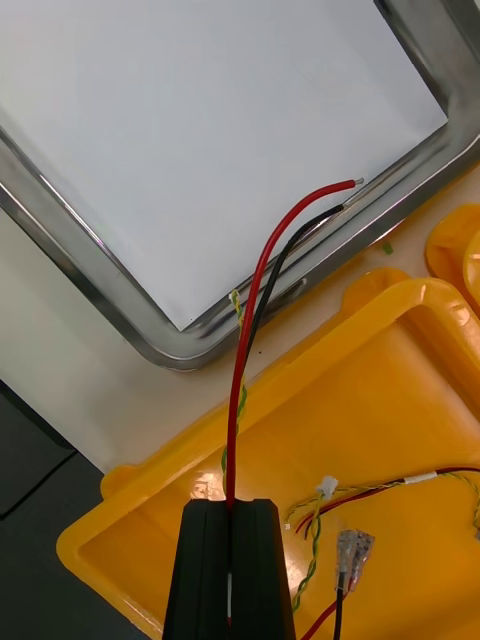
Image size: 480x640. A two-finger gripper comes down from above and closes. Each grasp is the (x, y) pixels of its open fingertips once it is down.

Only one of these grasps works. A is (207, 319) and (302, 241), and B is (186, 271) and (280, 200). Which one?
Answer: A

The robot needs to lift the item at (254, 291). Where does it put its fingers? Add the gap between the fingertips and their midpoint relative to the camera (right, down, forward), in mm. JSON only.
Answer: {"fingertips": [[215, 306], [309, 233]], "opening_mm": 52, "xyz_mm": [13, -21, 174]}

